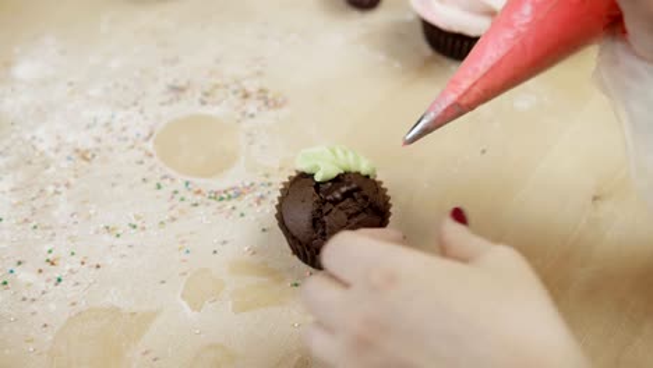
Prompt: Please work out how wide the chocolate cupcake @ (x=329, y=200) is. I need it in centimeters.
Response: Close to 5.2 cm.

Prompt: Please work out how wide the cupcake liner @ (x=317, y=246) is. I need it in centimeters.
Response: Close to 5.3 cm.

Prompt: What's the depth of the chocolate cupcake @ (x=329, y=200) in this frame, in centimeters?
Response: 48.8 cm or so.

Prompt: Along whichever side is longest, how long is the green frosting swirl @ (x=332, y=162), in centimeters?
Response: I'd guess 3.8 cm.

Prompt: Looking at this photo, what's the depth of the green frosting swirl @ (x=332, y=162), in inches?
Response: 19.6 in, roughly.

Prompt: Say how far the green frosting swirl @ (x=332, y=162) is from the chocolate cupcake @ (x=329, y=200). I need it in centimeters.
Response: That's roughly 2.0 cm.

